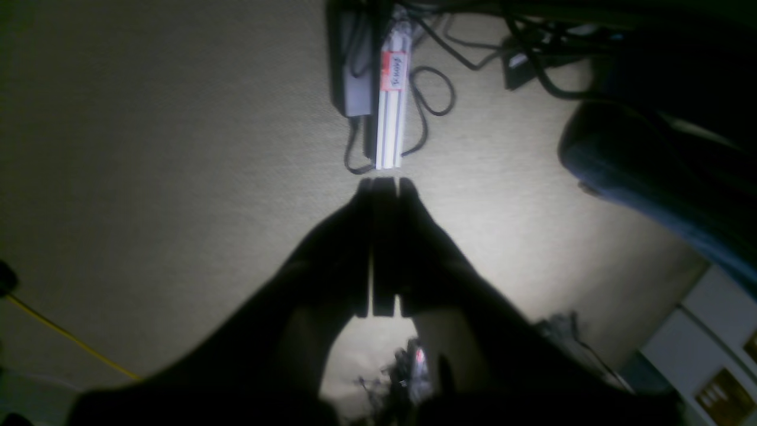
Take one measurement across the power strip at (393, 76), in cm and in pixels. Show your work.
Actual span ≈ 30.4 cm
Edges: (387, 169), (398, 22)
Span in the image = √((398 − 387)² + (169 − 22)²) = 147 px
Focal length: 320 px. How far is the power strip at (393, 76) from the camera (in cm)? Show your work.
Distance from the camera = focal length × actual span / span in the image = 320 × 30.4 / 147 = 66.2 cm
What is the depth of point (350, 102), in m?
0.665
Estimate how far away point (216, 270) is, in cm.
83.8
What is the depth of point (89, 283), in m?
0.742
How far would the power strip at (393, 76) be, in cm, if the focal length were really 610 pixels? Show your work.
Distance from the camera = focal length × actual span / span in the image = 610 × 30.4 / 147 = 126.1 cm
